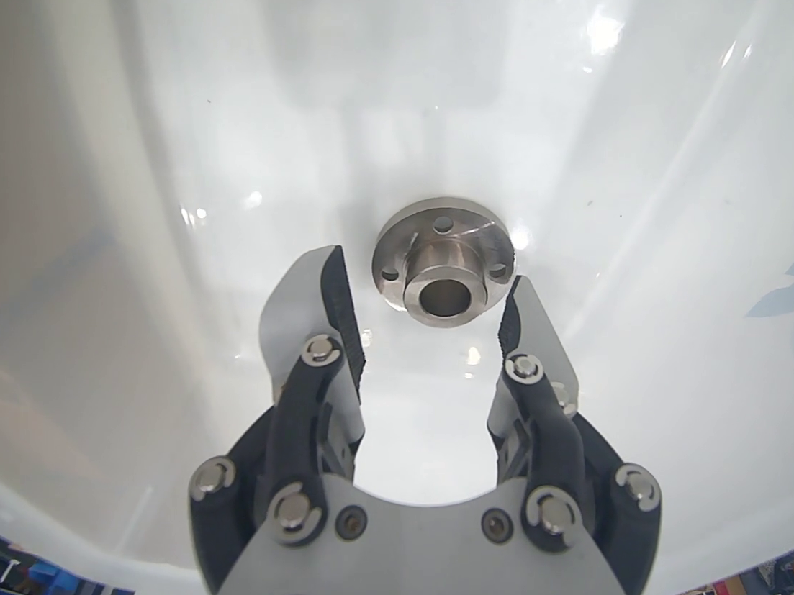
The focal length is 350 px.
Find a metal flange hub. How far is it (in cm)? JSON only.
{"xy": [442, 270], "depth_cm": 11.9}
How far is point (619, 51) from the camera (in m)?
0.096
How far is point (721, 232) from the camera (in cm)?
13.3
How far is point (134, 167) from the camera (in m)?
0.119
